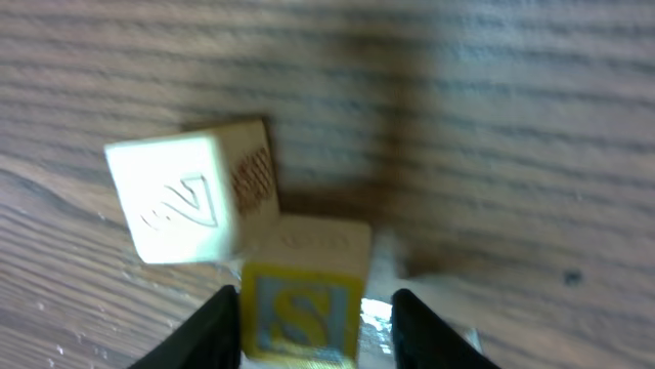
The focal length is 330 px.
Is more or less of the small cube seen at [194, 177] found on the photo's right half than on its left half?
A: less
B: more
A: less

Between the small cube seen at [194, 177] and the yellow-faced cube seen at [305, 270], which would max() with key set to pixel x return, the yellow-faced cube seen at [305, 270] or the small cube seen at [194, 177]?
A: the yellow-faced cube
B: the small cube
A: the yellow-faced cube

